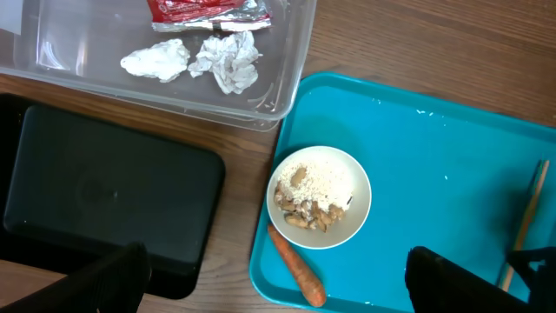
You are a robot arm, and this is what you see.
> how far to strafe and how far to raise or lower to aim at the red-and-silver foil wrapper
0.055 m left, then 0.075 m up
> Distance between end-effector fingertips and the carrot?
~0.290 m
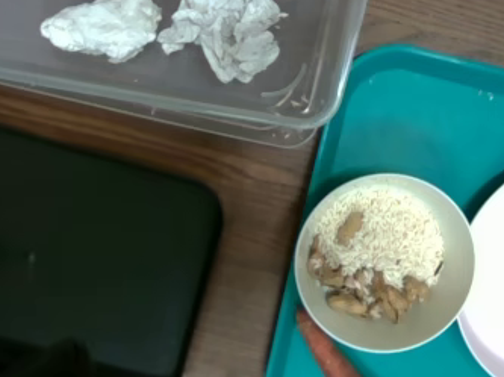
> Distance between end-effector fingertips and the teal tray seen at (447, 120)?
~0.294 m
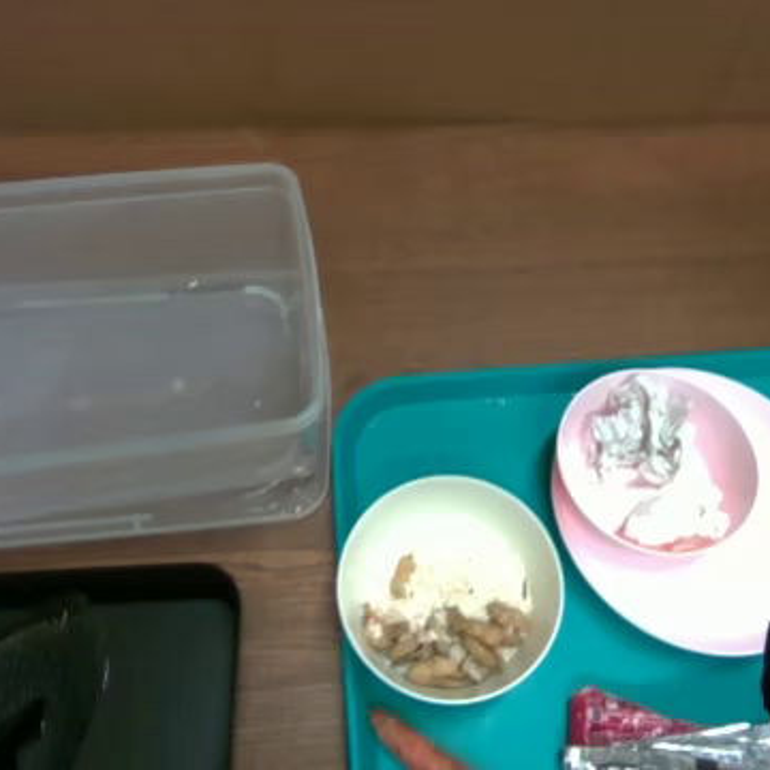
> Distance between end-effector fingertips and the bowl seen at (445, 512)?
~0.314 m
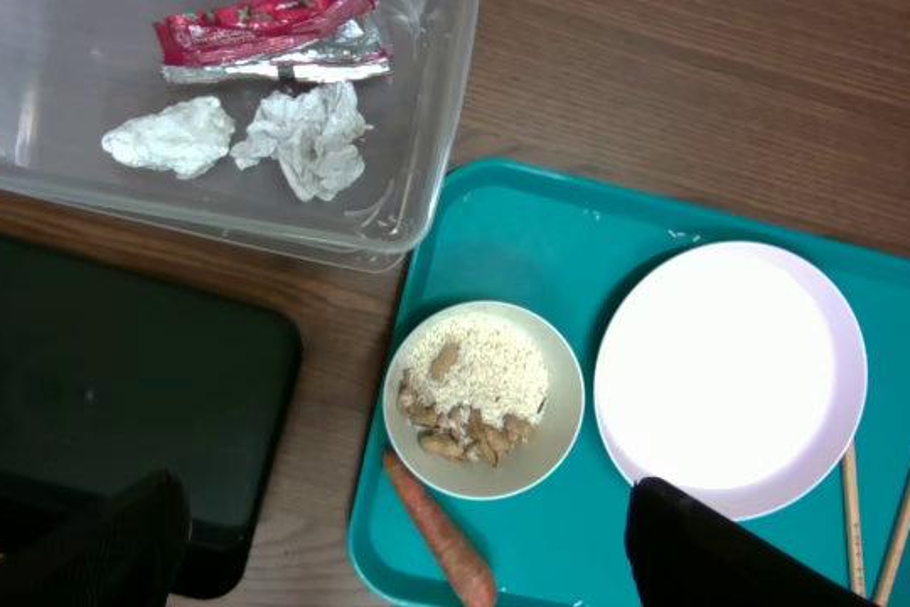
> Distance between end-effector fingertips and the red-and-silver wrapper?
~0.287 m
